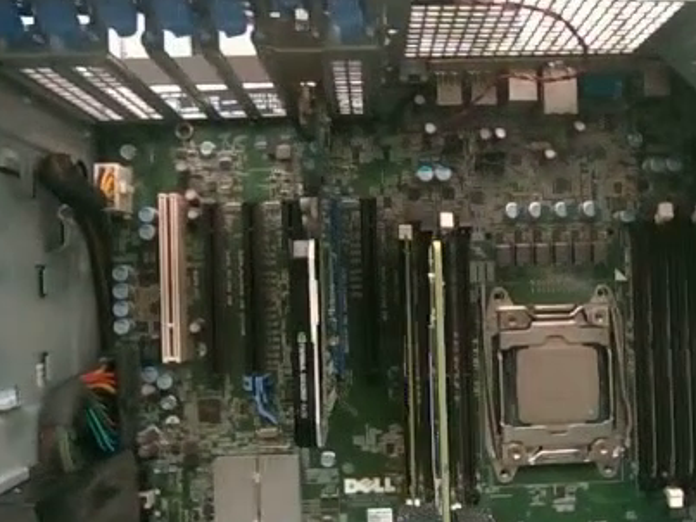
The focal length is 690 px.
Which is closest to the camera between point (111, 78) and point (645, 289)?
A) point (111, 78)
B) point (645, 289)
A
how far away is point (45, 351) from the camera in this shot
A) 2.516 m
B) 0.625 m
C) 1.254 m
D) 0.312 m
D
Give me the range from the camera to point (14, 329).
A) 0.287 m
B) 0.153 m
A
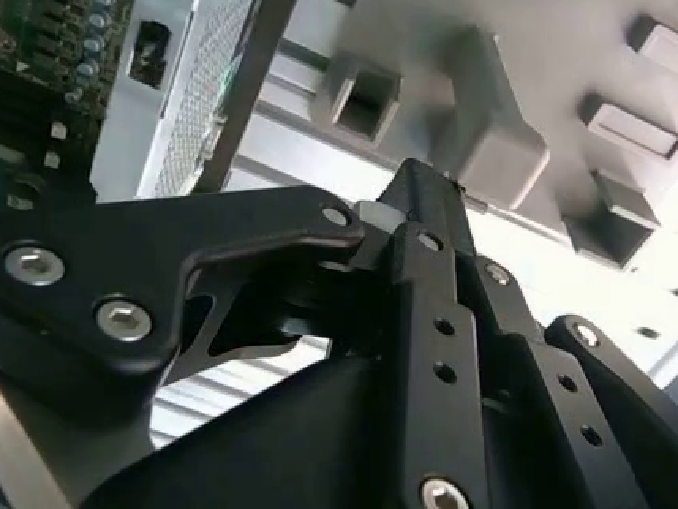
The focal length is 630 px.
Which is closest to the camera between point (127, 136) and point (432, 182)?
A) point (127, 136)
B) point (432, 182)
B
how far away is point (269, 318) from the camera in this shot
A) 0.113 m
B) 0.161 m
A
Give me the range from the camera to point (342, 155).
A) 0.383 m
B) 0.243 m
A
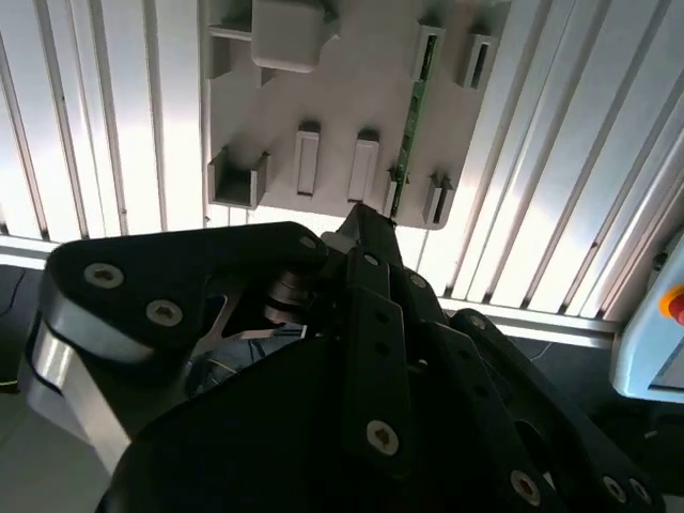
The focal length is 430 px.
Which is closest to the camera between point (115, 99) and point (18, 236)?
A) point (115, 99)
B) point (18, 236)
A
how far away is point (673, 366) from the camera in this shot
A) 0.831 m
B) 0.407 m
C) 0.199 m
B
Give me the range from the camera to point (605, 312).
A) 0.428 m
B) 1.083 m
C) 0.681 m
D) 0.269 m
A
